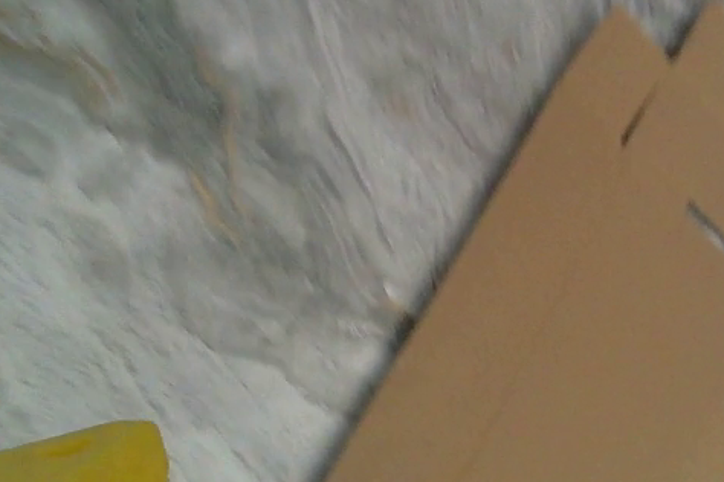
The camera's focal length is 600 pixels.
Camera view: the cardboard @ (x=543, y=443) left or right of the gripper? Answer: Right
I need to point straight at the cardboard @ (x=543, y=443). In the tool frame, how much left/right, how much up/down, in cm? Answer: 4 cm to the right, 13 cm down
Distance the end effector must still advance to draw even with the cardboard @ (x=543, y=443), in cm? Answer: Roughly 13 cm
